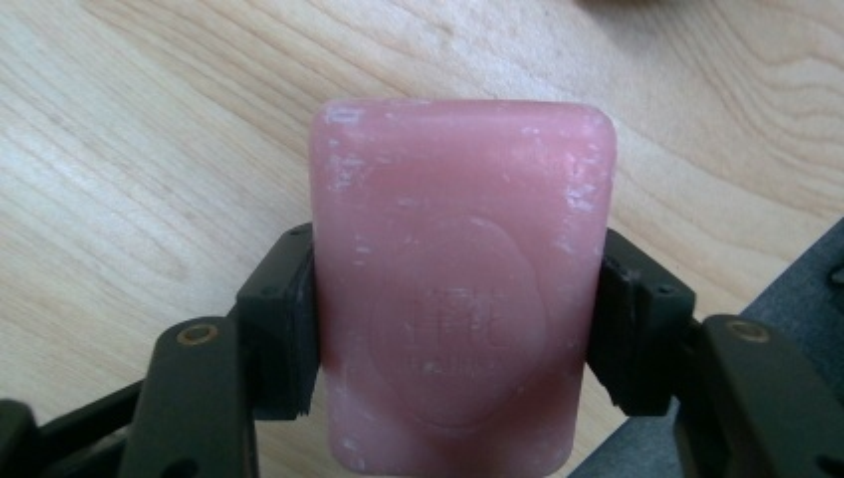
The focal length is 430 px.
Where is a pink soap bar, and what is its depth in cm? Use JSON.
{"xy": [460, 184], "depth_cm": 7.2}
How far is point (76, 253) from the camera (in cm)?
12.3
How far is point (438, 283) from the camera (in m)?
0.077
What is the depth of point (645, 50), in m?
0.115
